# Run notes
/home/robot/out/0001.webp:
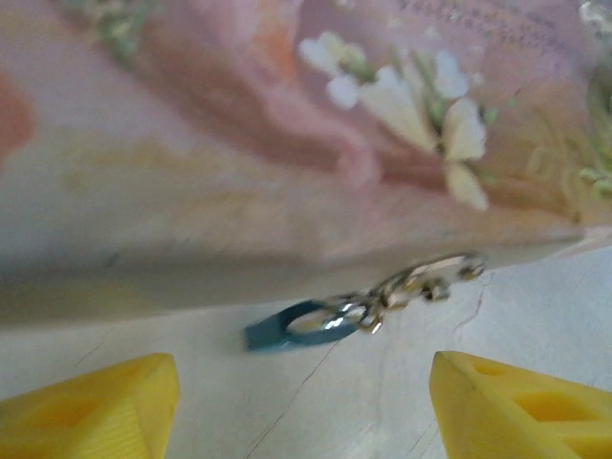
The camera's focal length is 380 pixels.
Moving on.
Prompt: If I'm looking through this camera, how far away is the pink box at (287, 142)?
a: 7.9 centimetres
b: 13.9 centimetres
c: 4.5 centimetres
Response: c

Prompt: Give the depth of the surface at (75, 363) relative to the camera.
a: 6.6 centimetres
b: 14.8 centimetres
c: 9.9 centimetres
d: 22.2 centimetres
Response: c

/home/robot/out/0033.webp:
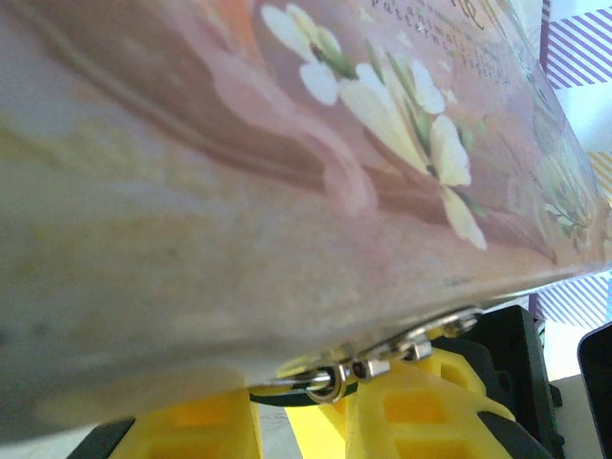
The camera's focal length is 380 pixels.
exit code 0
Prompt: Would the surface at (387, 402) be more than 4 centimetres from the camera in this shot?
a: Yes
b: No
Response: a

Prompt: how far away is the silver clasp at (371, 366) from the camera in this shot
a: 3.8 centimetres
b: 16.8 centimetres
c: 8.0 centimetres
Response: c

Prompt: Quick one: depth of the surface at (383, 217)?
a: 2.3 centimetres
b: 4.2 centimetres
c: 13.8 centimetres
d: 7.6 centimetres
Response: d

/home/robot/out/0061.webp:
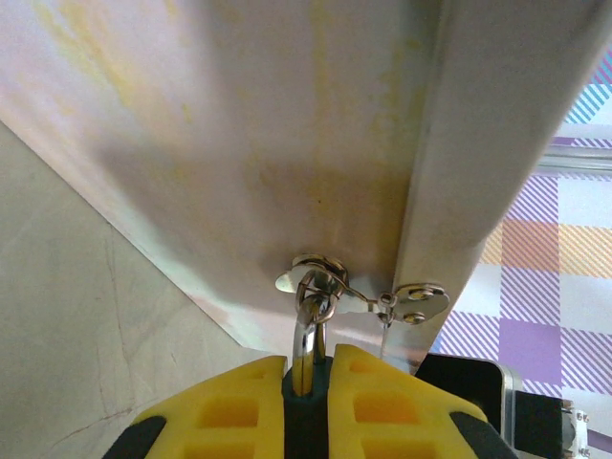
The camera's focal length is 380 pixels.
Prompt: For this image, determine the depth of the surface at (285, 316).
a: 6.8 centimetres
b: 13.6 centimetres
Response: b

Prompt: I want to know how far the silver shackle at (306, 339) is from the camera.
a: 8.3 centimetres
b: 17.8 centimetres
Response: a

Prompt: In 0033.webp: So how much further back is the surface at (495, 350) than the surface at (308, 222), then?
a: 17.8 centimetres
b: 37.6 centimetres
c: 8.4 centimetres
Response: c

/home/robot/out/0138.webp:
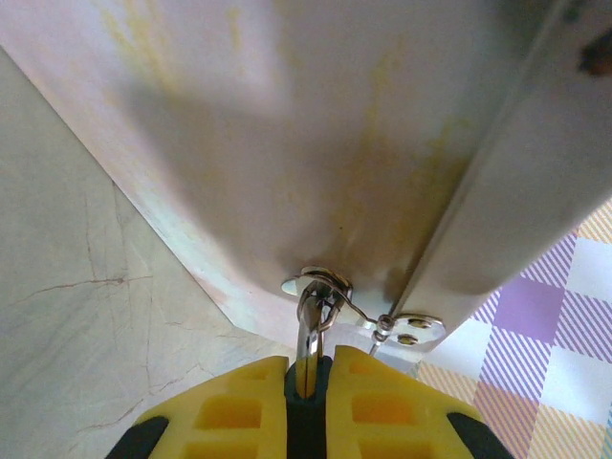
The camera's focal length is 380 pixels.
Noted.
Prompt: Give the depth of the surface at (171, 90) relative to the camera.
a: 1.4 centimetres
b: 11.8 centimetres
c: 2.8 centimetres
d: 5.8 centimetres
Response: d

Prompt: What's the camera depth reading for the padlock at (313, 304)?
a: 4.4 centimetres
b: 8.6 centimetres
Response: b

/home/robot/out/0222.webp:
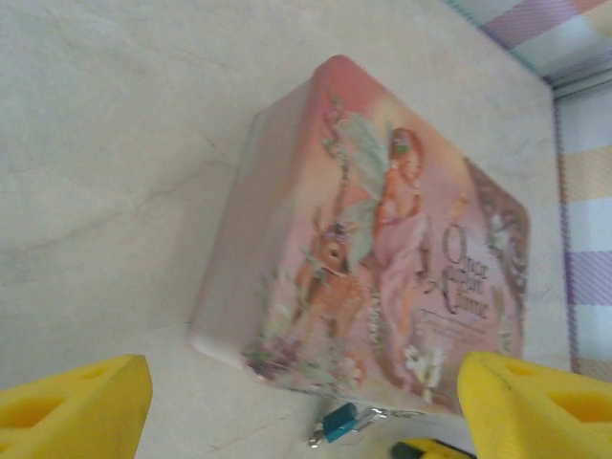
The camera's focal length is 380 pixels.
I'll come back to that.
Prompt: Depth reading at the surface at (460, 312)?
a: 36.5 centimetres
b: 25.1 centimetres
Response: b

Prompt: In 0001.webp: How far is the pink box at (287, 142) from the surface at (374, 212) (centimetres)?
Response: 1.4 centimetres.

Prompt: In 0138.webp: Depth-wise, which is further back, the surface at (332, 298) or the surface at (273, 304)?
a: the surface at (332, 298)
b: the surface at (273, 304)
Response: b

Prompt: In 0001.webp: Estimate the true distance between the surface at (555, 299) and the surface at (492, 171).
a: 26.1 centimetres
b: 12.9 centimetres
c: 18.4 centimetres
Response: c

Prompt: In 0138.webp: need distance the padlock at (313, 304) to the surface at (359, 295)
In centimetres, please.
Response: 1.8 centimetres.

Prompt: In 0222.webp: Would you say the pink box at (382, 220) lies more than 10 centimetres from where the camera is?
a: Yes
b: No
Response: a

